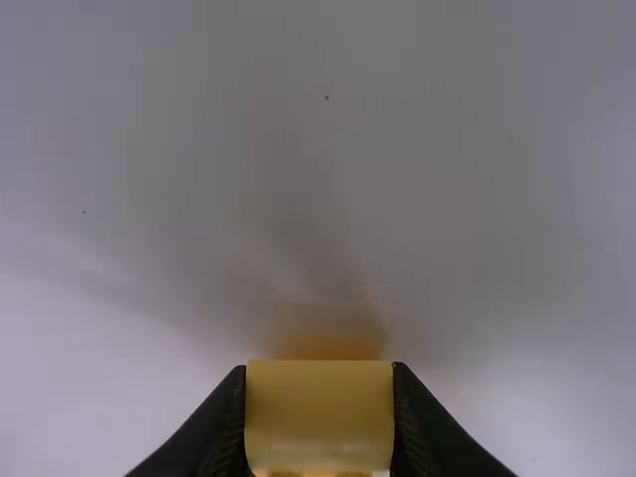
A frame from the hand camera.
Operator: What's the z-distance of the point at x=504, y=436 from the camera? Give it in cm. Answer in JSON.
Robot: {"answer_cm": 11.9}
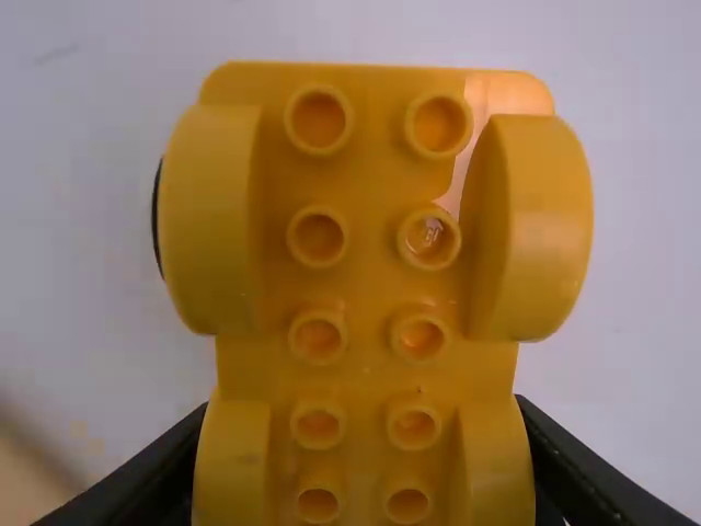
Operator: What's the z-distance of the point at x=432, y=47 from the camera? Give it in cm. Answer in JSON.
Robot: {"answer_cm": 15.7}
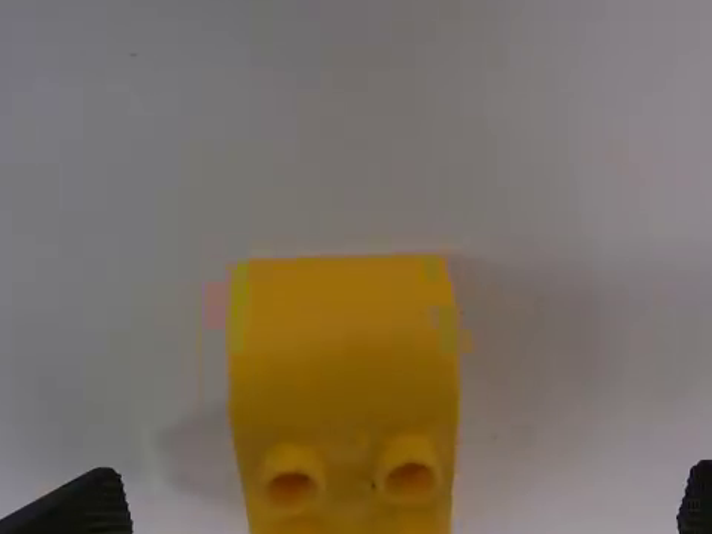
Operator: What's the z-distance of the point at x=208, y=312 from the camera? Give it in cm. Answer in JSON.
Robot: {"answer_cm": 9.4}
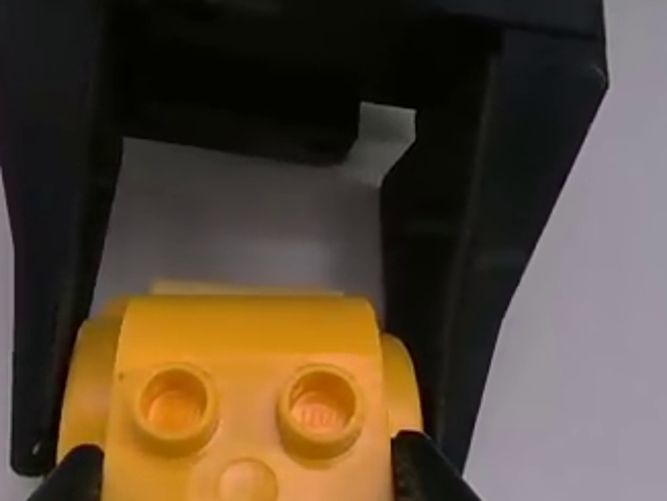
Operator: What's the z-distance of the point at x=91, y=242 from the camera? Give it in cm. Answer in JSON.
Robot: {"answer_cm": 12.4}
